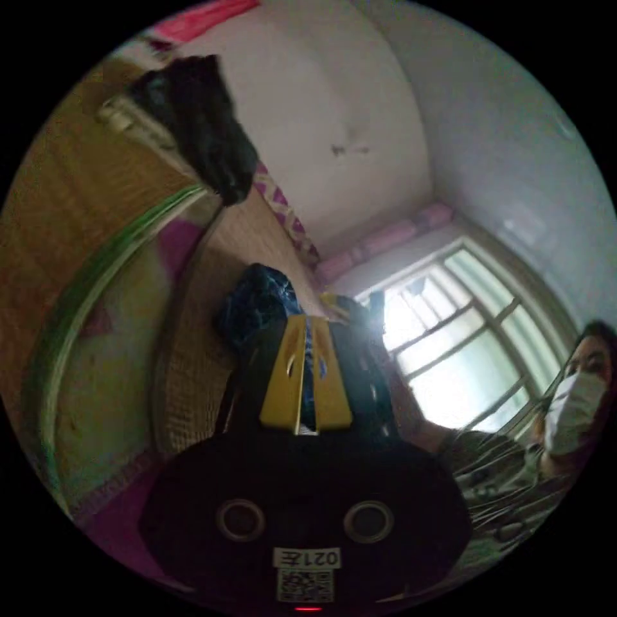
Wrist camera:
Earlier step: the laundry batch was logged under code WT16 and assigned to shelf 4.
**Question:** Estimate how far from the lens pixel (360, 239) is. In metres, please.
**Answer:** 2.62m

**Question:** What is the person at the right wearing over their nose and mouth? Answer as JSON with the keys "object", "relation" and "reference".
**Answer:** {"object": "white mask", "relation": "on", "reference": "person's face"}

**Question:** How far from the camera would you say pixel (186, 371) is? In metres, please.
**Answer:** 0.20m

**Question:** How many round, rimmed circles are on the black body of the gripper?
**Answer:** Two

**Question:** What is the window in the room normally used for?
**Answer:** Letting in light and air

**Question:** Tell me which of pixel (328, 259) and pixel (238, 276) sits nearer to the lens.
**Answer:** pixel (238, 276)

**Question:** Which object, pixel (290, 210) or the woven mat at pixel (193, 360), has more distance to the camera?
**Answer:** pixel (290, 210)

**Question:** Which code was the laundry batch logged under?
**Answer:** WT16

